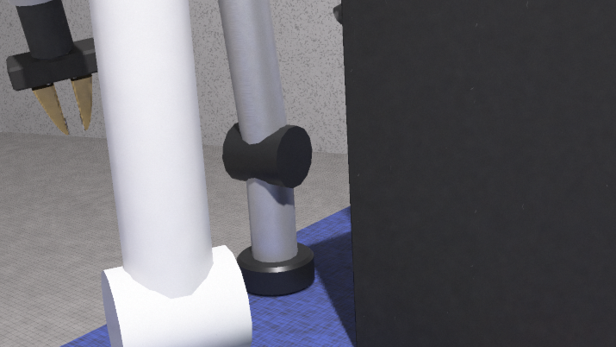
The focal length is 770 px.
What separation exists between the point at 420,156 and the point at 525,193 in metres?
0.102

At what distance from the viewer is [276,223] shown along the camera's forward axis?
85.8 cm

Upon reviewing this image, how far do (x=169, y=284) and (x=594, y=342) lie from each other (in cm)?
30.0

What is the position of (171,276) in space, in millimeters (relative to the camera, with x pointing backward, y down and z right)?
(-575, 76, -102)

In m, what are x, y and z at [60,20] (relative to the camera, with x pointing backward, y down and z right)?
(-0.979, -0.194, -0.313)

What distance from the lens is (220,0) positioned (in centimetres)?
78.4

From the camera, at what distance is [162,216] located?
1.839 ft

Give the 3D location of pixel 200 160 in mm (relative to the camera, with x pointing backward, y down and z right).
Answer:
(-576, -10, -80)

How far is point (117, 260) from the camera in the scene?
2811 mm

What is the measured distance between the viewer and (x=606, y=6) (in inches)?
17.57

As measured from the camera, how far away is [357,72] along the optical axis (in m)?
0.643

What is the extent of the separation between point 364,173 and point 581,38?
246 millimetres

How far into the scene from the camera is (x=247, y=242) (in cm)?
290.2

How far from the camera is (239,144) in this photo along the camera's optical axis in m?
0.842

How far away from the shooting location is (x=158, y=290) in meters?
0.578

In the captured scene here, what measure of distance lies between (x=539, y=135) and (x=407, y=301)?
210 millimetres
